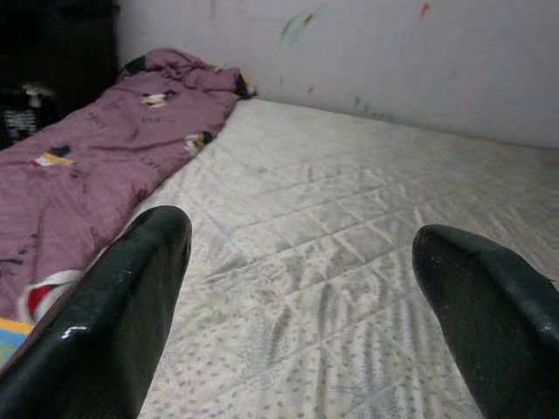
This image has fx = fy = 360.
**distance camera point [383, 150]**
1098 mm

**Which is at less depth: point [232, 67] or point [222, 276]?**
point [222, 276]

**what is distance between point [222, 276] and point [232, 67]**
998 mm

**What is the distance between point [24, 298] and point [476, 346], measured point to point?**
580 mm

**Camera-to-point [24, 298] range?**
489 mm

